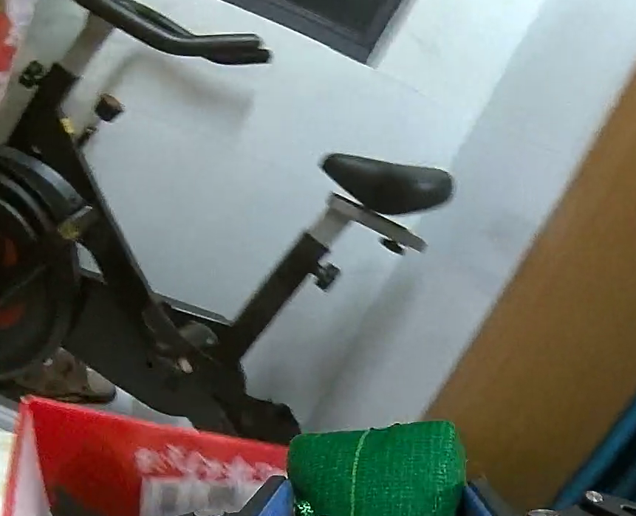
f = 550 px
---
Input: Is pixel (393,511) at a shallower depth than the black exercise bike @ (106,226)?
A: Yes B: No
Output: A
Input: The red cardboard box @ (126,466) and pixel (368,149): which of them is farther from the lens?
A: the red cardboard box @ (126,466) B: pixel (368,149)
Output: B
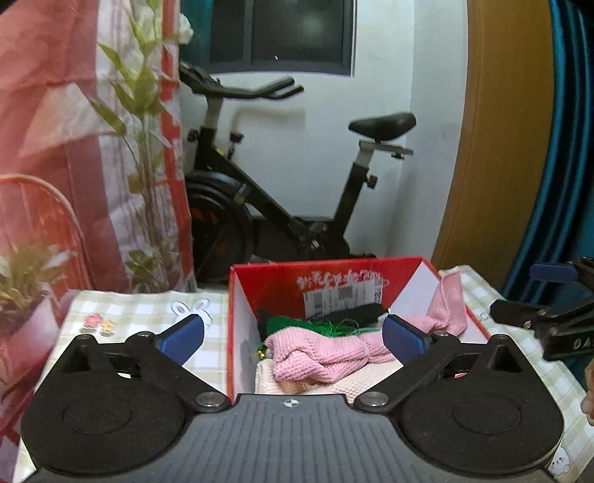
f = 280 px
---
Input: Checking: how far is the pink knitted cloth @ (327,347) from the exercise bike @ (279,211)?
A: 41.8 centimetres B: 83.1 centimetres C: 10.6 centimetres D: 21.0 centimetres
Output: B
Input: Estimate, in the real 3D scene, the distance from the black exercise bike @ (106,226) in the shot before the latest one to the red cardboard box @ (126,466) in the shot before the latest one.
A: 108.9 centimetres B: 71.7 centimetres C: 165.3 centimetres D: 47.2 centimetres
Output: B
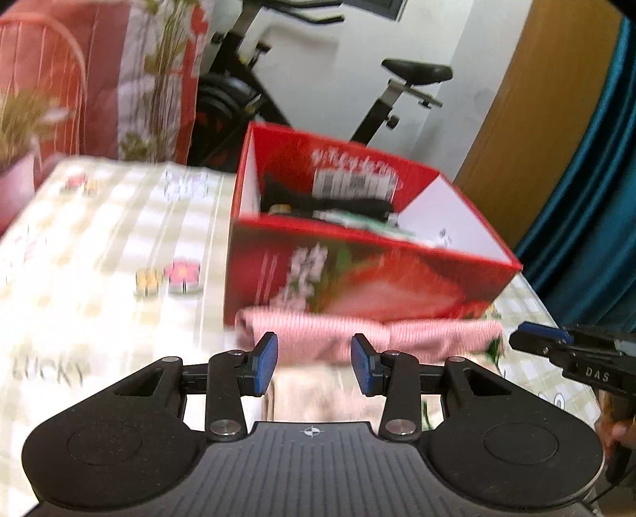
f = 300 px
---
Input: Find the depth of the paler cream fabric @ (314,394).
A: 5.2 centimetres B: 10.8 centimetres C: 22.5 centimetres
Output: C
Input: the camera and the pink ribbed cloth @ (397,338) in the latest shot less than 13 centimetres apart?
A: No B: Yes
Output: A
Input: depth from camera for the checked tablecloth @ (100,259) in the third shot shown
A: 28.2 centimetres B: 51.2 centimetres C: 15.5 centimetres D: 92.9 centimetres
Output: A
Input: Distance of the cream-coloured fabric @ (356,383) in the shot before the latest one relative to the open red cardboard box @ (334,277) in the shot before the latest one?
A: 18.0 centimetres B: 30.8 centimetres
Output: A
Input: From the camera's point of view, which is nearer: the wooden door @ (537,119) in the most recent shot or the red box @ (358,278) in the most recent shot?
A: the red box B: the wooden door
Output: A
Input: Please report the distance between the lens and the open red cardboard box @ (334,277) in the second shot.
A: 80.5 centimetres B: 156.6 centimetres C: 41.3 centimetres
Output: C
